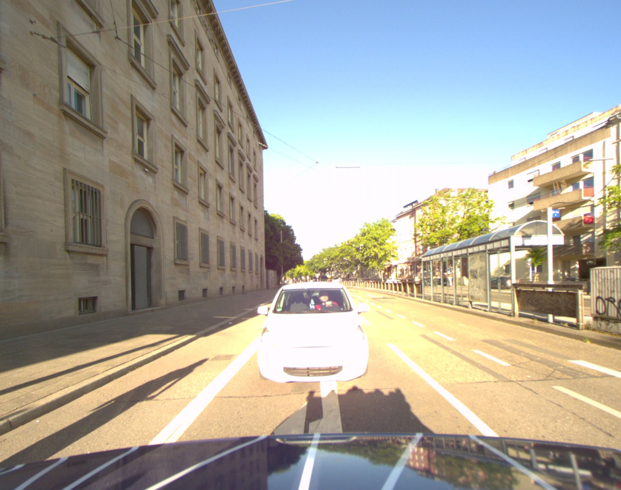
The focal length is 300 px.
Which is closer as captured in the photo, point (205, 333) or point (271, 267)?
point (205, 333)

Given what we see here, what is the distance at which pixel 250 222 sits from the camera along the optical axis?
34363 millimetres

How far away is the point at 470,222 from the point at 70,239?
46799 millimetres

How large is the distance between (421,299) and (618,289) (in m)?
12.5

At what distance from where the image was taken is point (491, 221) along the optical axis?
134 feet

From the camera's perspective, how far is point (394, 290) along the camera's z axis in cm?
2447

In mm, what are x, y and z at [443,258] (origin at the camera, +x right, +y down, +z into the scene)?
(6480, 667, 14556)

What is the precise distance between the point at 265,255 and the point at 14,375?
37.1m

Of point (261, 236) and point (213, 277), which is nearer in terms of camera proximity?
point (213, 277)

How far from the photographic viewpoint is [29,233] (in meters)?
8.06

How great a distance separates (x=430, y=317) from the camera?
11252 millimetres

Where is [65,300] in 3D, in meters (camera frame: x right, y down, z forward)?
(-7.16, 1.65, 8.89)

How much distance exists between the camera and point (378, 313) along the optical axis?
13198 millimetres

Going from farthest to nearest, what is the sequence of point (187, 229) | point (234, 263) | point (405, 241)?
point (405, 241) > point (234, 263) > point (187, 229)

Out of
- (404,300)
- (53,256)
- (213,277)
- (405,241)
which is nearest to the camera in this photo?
(53,256)

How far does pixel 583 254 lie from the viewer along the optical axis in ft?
96.3

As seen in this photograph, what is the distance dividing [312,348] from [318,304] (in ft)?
6.17

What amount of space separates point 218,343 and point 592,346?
8.59 metres

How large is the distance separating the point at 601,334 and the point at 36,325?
1369 cm

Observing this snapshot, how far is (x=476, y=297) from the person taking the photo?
11377mm

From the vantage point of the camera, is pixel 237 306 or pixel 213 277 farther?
pixel 213 277

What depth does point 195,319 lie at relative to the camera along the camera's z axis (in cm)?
1212

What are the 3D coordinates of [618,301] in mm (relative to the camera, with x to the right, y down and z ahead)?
(6305, 1156, 5926)
